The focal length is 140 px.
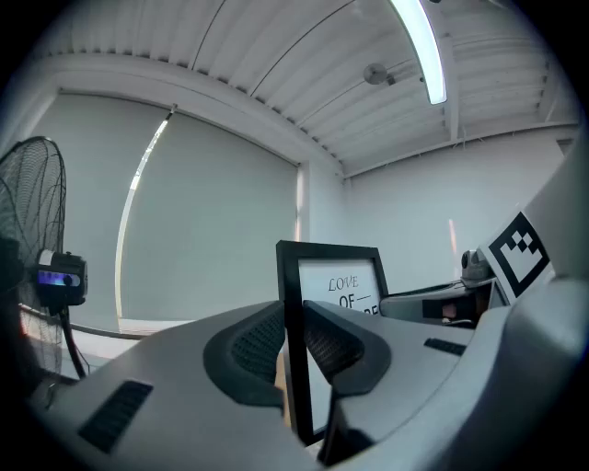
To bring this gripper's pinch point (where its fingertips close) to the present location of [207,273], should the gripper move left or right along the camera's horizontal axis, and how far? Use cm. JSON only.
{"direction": "left", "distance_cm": 85.6}

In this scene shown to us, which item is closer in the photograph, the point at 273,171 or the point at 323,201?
the point at 273,171

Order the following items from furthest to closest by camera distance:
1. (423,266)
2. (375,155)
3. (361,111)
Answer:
(375,155)
(423,266)
(361,111)

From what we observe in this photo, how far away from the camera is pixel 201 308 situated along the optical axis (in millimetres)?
1060

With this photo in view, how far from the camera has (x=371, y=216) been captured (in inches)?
98.53

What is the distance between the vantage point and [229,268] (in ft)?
4.34

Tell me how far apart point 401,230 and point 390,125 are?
176.9 cm

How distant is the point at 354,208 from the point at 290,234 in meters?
1.60

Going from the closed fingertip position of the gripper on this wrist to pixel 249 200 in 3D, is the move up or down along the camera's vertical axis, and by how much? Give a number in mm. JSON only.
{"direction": "up", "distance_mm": 463}

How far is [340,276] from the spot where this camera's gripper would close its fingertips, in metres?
0.05

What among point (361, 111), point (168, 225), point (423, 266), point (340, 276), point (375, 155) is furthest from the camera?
point (375, 155)

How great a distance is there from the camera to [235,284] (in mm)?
1338

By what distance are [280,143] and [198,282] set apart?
2.05m

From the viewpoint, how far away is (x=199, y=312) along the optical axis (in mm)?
1041

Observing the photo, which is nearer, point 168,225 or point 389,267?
point 168,225

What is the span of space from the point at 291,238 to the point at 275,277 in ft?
1.92

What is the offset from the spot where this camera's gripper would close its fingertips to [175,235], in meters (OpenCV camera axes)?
(-1.085, -0.048, 0.893)

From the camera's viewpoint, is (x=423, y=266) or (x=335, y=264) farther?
(x=423, y=266)

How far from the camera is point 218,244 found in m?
1.28

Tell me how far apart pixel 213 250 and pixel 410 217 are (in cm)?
294.0

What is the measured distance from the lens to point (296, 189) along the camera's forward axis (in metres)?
2.18

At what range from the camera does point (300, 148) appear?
1.99m

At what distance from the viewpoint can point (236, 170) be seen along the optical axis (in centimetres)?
148.7

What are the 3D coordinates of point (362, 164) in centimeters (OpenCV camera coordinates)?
(133.5, -144.1, 251.3)

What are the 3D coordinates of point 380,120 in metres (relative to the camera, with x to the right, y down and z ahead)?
(1.272, -1.745, 1.563)

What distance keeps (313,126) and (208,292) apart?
2.61m

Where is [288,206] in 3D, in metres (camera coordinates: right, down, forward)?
(-0.121, -0.411, 2.004)
